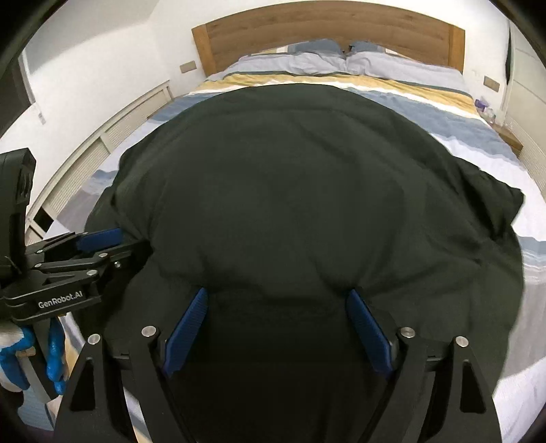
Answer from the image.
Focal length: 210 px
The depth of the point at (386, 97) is 22.9 inches.
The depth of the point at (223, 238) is 4.7 inches.
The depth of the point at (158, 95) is 53.4 inches.
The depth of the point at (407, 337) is 2.6 inches.
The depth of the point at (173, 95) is 59.9 inches.
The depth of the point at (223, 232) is 4.7 inches.
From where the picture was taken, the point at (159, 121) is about 28.6 inches away.
